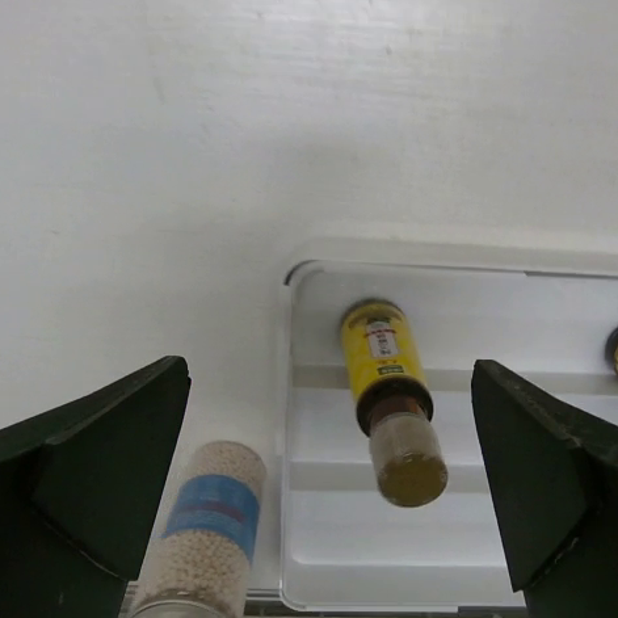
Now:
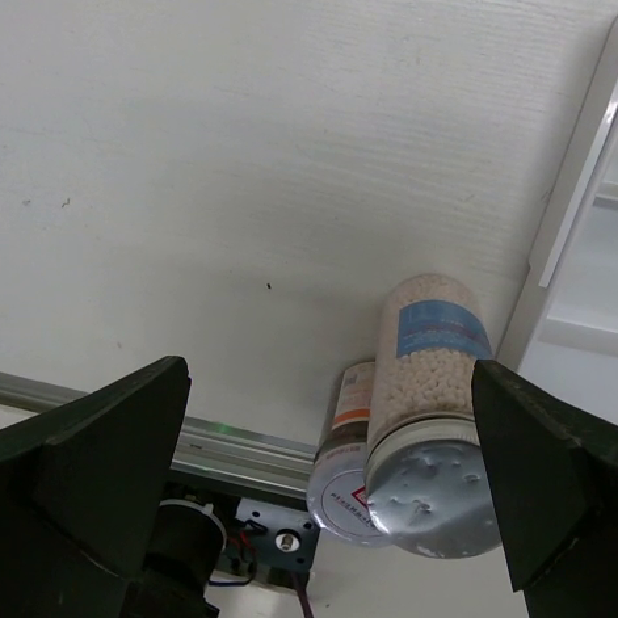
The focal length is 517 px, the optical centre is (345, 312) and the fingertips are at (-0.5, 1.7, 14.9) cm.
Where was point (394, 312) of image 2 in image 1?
[183, 483]
